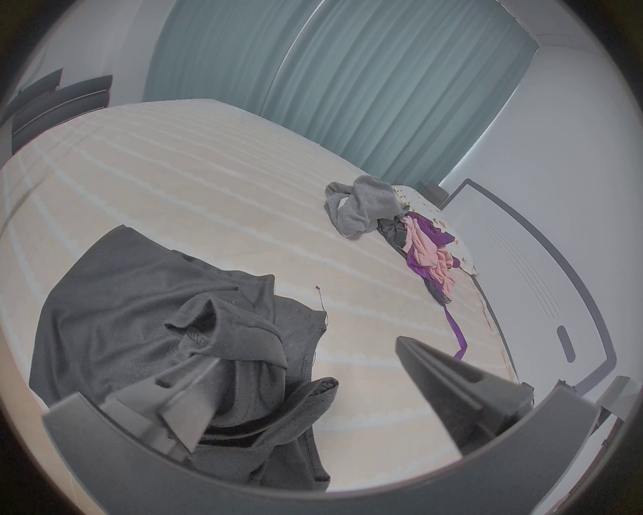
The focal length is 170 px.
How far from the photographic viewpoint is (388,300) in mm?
311

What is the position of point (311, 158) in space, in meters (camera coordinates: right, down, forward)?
(-0.040, -0.434, 0.698)

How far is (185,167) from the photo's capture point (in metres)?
0.270

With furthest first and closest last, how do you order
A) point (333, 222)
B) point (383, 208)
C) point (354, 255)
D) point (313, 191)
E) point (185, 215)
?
point (313, 191) > point (383, 208) > point (333, 222) > point (354, 255) > point (185, 215)

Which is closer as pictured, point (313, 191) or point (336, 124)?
point (313, 191)

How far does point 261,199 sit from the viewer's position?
32.0cm

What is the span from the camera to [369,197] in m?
0.376

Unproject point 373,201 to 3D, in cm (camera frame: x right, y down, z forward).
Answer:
(11.9, -12.8, 37.8)

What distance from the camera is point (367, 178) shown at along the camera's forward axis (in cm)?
40.7

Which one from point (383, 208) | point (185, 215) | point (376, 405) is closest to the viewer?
point (376, 405)

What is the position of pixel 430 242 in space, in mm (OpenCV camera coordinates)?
(313, -44, 447)

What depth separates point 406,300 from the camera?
0.338 m

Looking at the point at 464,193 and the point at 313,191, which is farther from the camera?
the point at 464,193

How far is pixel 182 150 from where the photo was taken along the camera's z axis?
302 mm

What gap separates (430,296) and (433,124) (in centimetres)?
150.1

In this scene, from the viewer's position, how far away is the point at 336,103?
1.074m

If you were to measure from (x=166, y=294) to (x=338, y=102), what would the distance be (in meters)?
1.580

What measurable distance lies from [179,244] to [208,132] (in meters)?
0.494

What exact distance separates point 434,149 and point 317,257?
65.13 inches

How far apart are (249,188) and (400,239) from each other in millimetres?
422

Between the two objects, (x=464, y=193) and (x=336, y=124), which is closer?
(x=464, y=193)

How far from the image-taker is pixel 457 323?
1.276 ft

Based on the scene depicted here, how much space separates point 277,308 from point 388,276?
26.6cm
